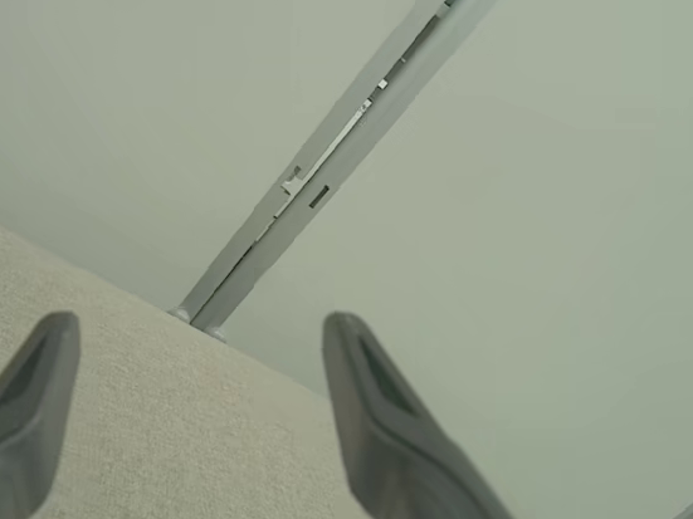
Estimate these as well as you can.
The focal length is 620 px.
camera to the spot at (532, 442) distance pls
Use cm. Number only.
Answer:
116.9
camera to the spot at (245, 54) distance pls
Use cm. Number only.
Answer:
72.4
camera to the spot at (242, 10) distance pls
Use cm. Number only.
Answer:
70.2
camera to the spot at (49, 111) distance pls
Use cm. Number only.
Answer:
67.4
